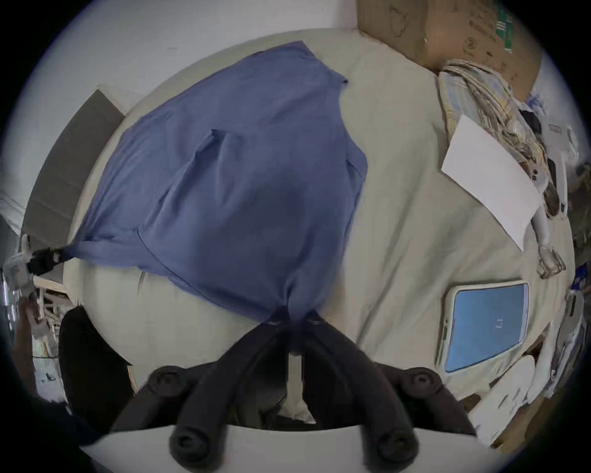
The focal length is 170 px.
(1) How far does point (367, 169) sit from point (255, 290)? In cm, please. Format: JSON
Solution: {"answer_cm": 12.9}
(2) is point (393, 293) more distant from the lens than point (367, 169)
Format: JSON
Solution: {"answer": false}
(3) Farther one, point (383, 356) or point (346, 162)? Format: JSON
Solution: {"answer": "point (346, 162)"}
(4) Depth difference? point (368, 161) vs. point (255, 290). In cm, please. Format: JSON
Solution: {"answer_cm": 2.2}
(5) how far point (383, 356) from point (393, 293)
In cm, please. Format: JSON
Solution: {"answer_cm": 4.6}
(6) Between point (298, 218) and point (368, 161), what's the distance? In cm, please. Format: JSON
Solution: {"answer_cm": 8.1}
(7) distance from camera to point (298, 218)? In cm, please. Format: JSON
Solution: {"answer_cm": 12.3}
